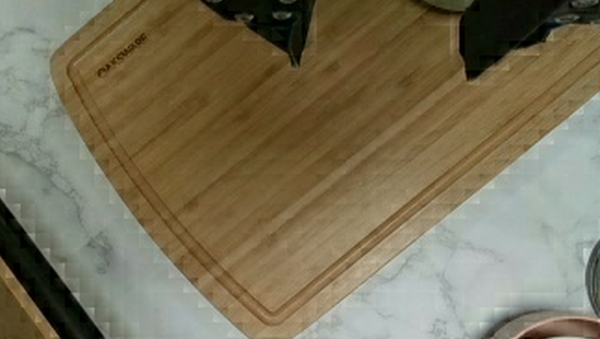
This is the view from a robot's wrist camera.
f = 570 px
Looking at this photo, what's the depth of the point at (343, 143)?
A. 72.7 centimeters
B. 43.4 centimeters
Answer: B
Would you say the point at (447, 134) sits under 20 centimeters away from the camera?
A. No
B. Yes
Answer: A
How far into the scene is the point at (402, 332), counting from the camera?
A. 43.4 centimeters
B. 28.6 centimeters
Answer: A
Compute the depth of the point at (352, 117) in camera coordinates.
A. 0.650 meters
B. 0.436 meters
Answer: B
